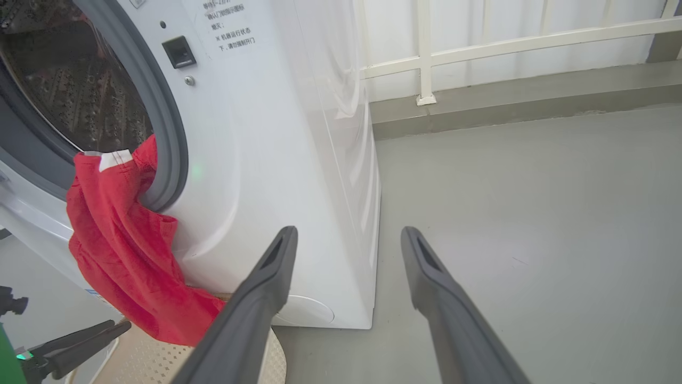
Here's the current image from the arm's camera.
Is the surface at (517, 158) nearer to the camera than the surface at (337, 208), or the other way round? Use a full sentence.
Depth-wise, of the surface at (337, 208) and the surface at (517, 158), the nearer is the surface at (337, 208).
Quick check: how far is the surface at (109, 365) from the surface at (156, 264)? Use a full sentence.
The 3D distance between the surface at (109, 365) and the surface at (156, 264) comes to 21.6 cm.
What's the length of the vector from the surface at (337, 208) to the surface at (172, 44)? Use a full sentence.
The straight-line distance between the surface at (337, 208) and the surface at (172, 44) is 19.9 cm.
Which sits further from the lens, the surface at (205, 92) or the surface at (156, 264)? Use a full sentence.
When the surface at (156, 264) and the surface at (205, 92) are compared by camera distance, the farther is the surface at (156, 264).
